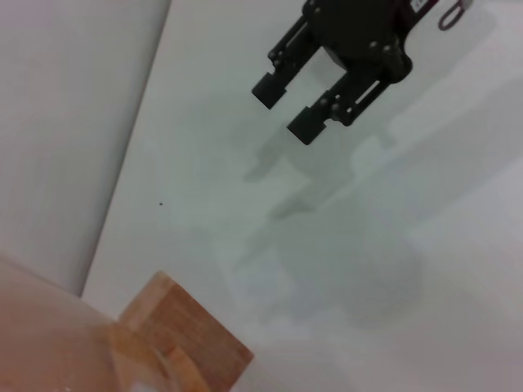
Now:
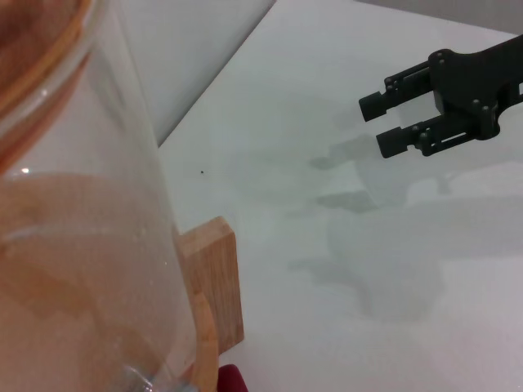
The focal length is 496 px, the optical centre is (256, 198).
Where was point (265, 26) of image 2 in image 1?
[171, 26]
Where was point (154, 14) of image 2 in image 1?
[45, 72]
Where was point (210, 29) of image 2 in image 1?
[114, 57]
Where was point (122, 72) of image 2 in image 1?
[38, 143]
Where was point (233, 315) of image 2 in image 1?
[227, 345]
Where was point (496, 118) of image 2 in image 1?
[402, 50]
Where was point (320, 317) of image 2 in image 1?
[319, 304]
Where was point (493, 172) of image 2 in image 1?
[440, 85]
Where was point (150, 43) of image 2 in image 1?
[55, 101]
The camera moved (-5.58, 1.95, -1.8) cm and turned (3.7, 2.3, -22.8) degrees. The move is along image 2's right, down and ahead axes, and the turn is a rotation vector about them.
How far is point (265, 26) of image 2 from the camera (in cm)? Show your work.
Match in image 1: (171, 26)
Lens distortion: small
With the camera's turn undone = (171, 26) rotated by (-3.7, -2.3, 22.8) degrees = (219, 37)
Parallax in x = 219 - 265 = -46 px
Pixels from centre = 219 - 256 = -37 px
Depth = (focal length × move right - pixels from centre × move ahead) / parallax = (496 × (-5.58) - (-37) × (-1.8)) / (-46) = (-2767.68 - 66.6) / (-46) = -2834.28 / (-46) = 61.6 cm
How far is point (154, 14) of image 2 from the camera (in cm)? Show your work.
Match in image 1: (45, 72)
Lens distortion: small
With the camera's turn undone = (45, 72) rotated by (-3.7, -2.3, 22.8) degrees = (85, 28)
Parallax in x = 85 - 154 = -69 px
Pixels from centre = 85 - 256 = -171 px
Depth = (focal length × move right - pixels from centre × move ahead) / parallax = (496 × (-5.58) - (-171) × (-1.8)) / (-69) = (-2767.68 - 307.8) / (-69) = -3075.48 / (-69) = 44.6 cm
